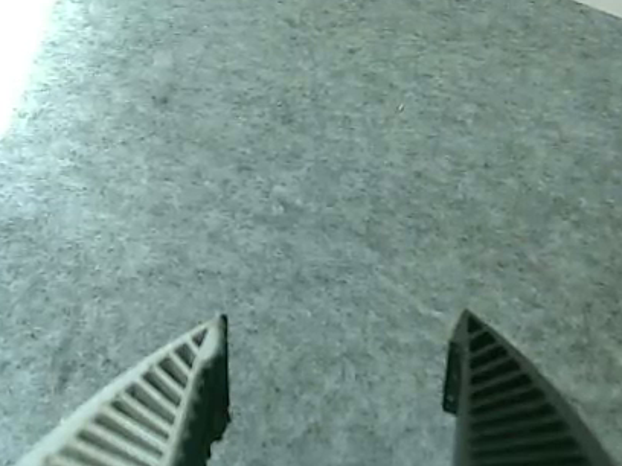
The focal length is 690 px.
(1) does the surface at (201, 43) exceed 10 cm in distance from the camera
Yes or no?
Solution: Yes.
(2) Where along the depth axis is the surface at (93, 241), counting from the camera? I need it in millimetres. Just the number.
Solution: 231
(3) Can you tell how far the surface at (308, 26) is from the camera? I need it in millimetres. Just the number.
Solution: 300
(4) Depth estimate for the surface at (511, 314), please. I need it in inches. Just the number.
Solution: 9.0
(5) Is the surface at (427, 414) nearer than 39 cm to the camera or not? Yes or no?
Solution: Yes.
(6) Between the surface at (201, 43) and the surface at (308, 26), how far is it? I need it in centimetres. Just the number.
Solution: 4.7
